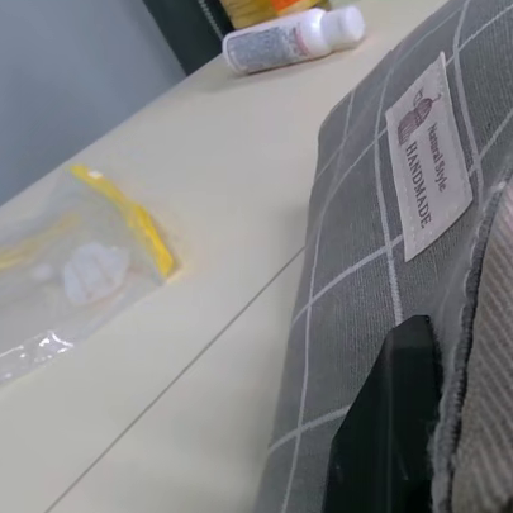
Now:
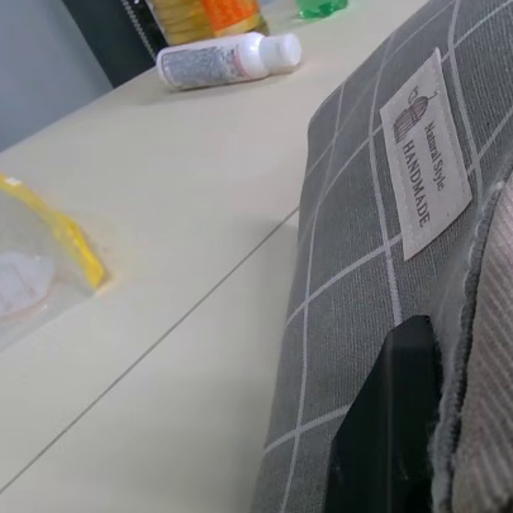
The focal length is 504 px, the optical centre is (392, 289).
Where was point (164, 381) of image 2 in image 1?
[227, 373]
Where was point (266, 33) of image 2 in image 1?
[328, 8]
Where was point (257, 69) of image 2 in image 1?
[319, 46]
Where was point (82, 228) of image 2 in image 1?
[155, 217]
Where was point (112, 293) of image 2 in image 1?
[181, 282]
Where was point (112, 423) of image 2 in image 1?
[179, 414]
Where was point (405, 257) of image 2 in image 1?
moved
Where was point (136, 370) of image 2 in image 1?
[202, 360]
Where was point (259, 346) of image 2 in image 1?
hidden
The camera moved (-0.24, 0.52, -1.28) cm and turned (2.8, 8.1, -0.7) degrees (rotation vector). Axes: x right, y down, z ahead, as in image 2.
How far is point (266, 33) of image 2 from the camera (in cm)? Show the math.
Match in image 1: (328, 8)
Lens distortion: small
Corrected for the turn = (328, 8) rotated by (-2.8, -8.1, 0.7) degrees = (260, 31)
Shift in x = 260 − 266 = -6 px, too small to triangulate
Estimated depth ≈ 53.5 cm
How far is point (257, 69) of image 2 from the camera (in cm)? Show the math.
Match in image 1: (319, 46)
Lens distortion: small
Corrected for the turn = (319, 46) rotated by (-2.8, -8.1, 0.7) degrees = (250, 68)
Shift in x = 250 − 257 = -7 px, too small to triangulate
Estimated depth ≈ 44.3 cm
